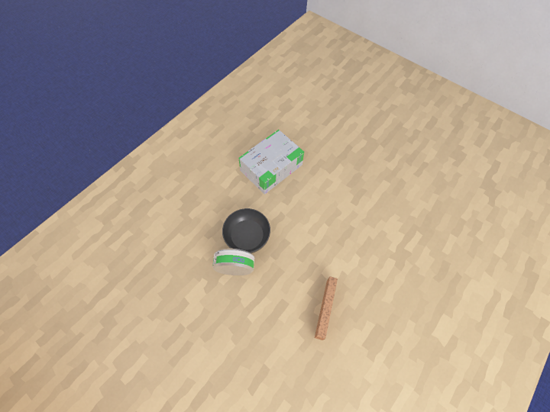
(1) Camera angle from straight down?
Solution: 27°
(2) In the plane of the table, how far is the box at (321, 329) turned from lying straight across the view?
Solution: 74°
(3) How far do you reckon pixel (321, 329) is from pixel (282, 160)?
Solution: 38.5 centimetres
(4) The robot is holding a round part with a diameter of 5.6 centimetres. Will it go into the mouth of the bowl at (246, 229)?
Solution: yes
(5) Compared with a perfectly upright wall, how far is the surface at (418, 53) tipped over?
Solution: 0°
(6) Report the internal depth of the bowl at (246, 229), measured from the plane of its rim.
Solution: 2.8 centimetres
